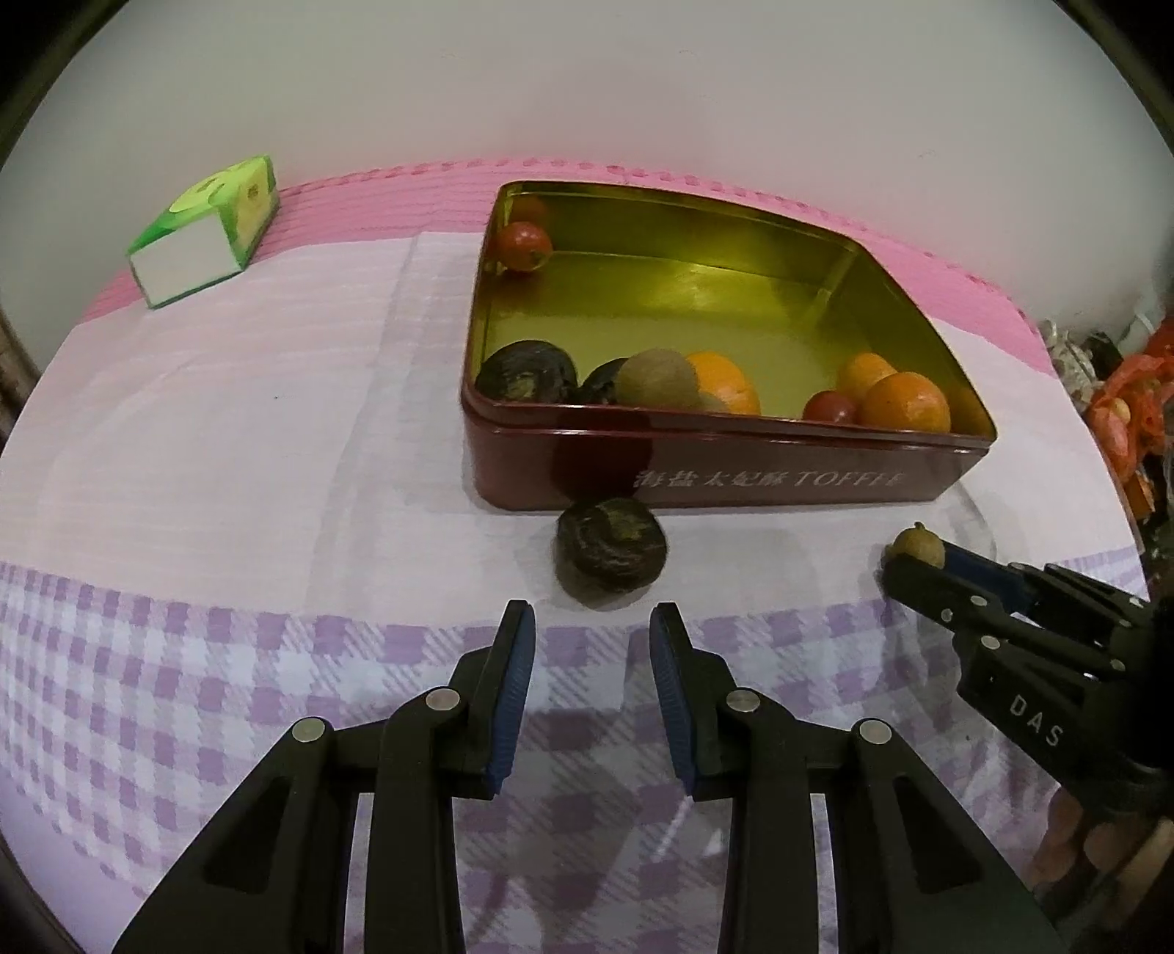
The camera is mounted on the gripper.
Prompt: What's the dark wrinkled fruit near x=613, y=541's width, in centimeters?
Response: 3.3 cm

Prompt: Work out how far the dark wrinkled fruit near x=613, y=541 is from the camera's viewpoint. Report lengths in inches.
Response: 5.1 in

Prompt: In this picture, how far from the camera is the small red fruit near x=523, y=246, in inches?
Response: 8.2 in

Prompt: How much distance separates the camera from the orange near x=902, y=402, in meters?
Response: 0.141 m

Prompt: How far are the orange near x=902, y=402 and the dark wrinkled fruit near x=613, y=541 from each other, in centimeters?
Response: 12.5 cm

